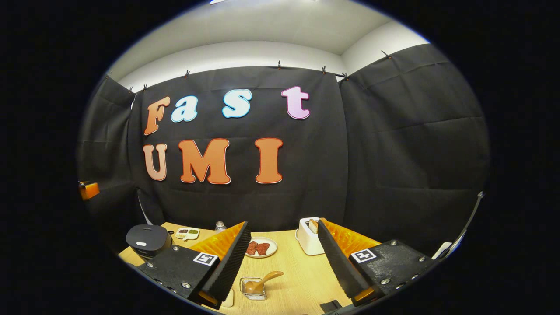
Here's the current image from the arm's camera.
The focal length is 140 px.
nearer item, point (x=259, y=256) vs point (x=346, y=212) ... Point (x=259, y=256)
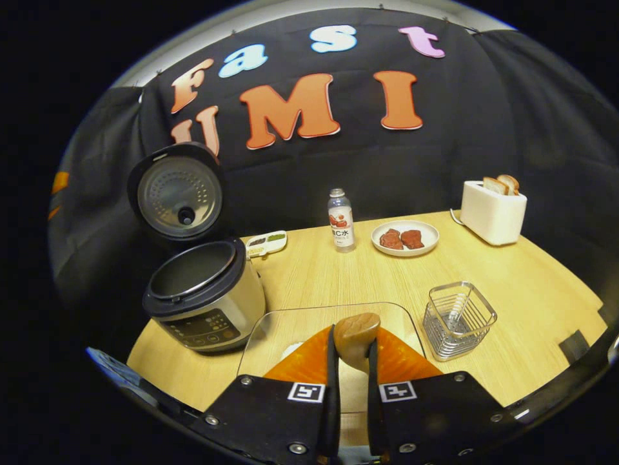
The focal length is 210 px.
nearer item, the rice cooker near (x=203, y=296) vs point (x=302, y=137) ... The rice cooker near (x=203, y=296)
